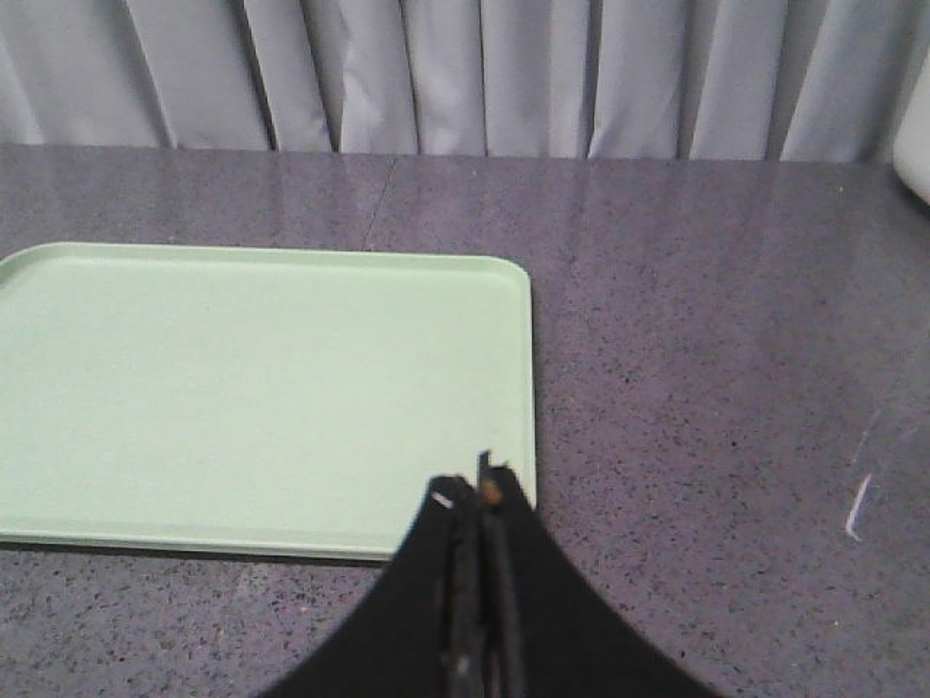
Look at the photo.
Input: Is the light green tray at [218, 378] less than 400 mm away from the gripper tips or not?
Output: yes
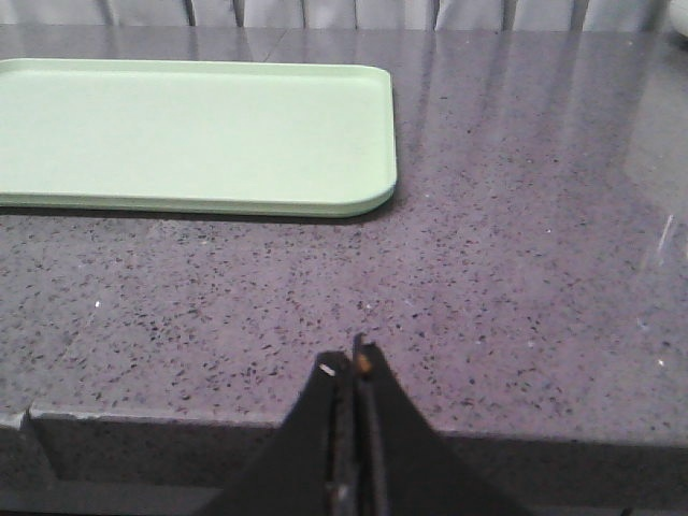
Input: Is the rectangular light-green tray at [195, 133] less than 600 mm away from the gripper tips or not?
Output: yes
